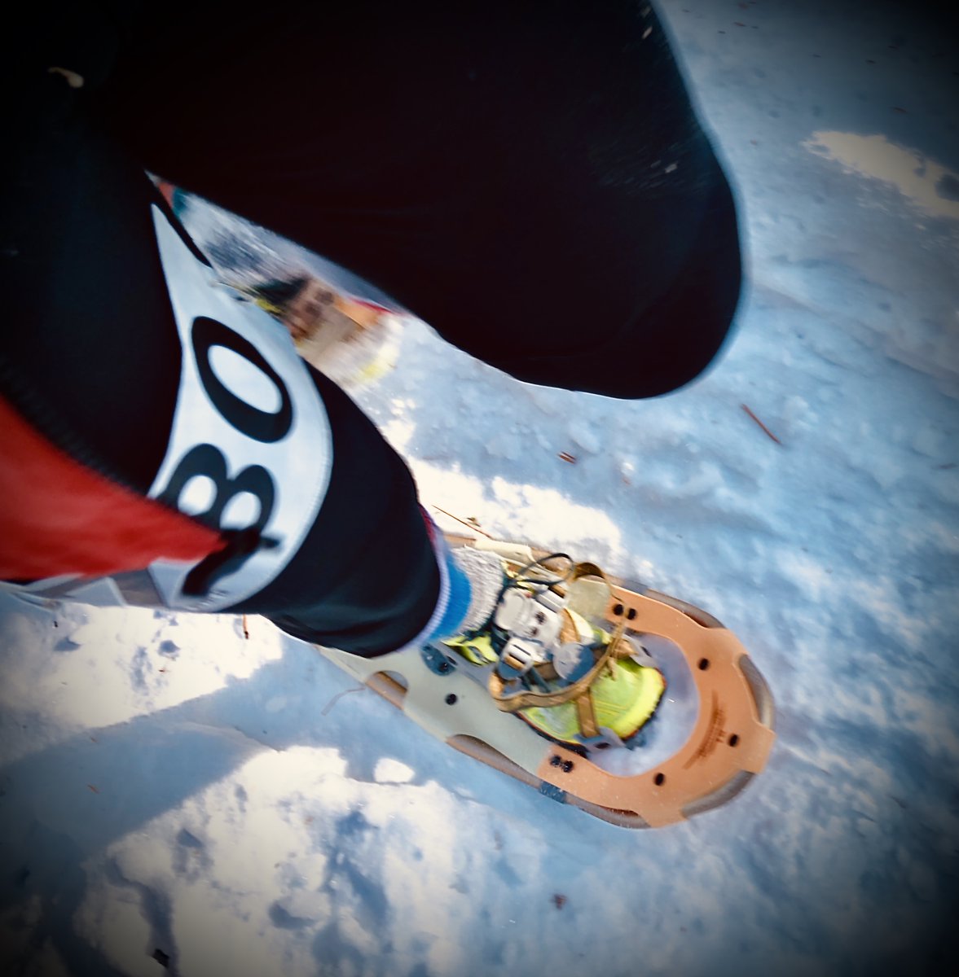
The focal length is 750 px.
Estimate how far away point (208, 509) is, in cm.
34.9
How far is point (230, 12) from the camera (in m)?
0.298
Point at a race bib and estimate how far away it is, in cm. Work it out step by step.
Position in the image: (236, 431)
Opposite edges: (155, 206), (254, 593)
Size in pixels = √((254 − 155)² + (593 − 206)²) = 399 px
Physical size ≈ 19.0 cm
Distance = focal length × physical size ÷ size in pixels = 750 × 19.0 ÷ 399 = 35.7 cm
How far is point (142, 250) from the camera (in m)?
0.314
